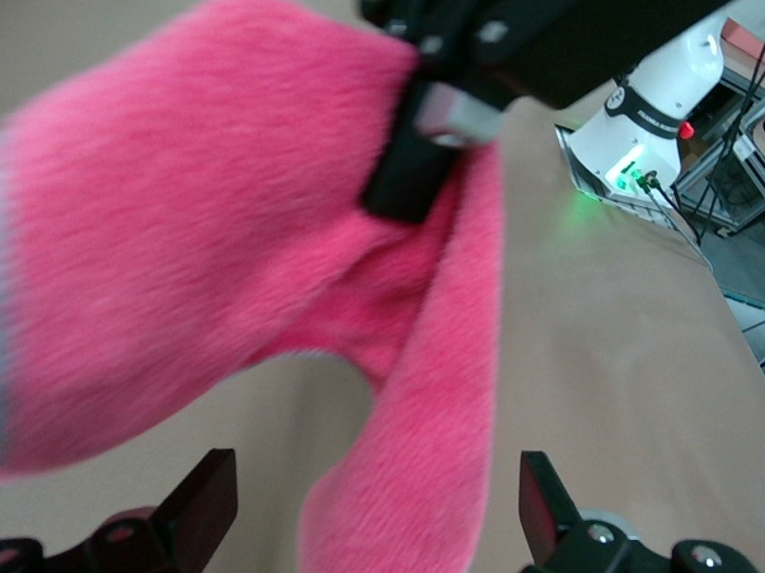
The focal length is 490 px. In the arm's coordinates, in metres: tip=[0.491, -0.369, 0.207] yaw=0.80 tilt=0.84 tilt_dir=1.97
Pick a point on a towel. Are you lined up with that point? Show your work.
Towel: pixel (419, 475)
Spot straight below the gripper: (379, 462)
Offset right in the picture ≈ 0.010 m
Offset up in the picture ≈ -0.007 m
Picture right, in the arm's axes = (cos(yaw), sin(yaw)) = (cos(0.80), sin(0.80)) = (0.697, 0.717)
Picture up, in the arm's axes = (-sin(yaw), cos(yaw)) = (-0.717, 0.697)
Move = offset right * picture right + offset up * picture up = 0.010 * (0.697, 0.717) + (-0.007) * (-0.717, 0.697) = (0.012, 0.002) m
Target = tip + move = (0.491, -0.369) + (0.012, 0.002) = (0.503, -0.367) m
Distance to move = sqrt(0.012^2 + 0.002^2) = 0.012 m
Lined up (within 0.02 m)? 0.012 < 0.02, so yes
